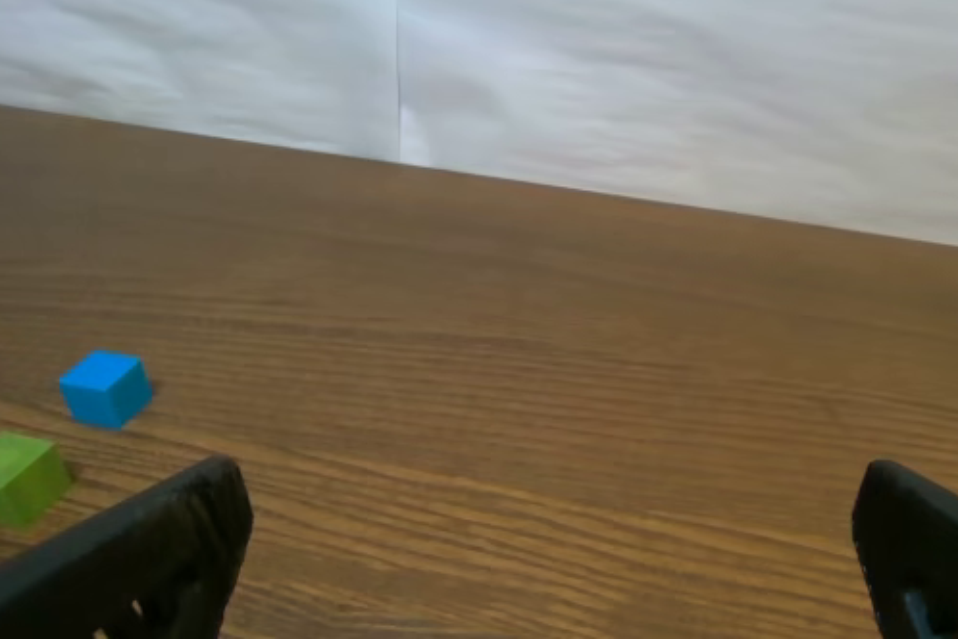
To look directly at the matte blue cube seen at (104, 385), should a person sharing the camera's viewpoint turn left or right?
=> left
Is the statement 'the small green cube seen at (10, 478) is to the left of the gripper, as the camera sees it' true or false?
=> true
